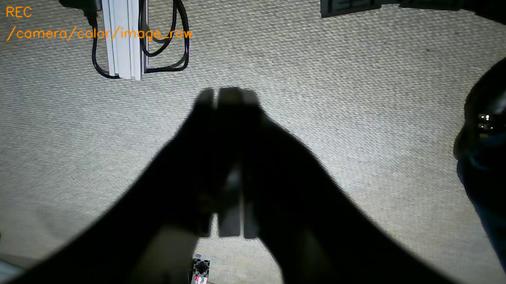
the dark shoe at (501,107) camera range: 64.0 centimetres
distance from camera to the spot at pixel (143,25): 57.6 centimetres
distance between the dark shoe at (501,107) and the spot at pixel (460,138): 14.3 centimetres
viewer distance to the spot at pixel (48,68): 69.8 centimetres
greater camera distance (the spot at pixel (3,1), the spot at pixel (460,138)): the spot at pixel (460,138)
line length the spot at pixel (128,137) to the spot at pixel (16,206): 60.0 centimetres
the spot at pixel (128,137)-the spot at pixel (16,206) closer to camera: the spot at pixel (128,137)
